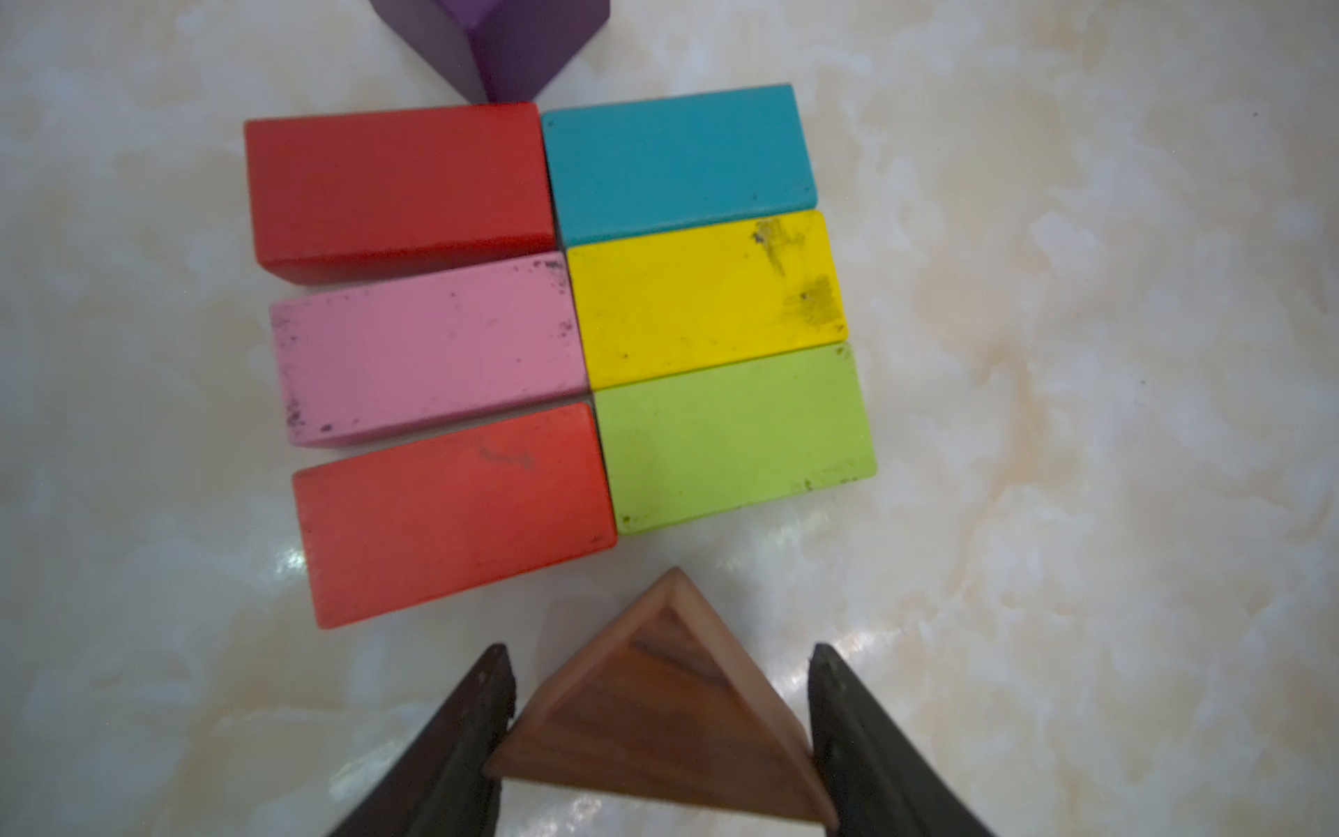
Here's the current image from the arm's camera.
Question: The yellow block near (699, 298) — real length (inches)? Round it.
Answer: 2 in

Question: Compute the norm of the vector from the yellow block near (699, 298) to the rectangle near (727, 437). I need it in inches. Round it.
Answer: 1 in

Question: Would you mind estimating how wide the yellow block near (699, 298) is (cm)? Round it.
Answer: 3 cm

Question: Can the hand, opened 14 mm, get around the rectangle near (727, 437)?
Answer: no

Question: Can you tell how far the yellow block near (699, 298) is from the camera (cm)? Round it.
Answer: 10 cm

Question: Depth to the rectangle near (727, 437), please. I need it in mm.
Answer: 102 mm

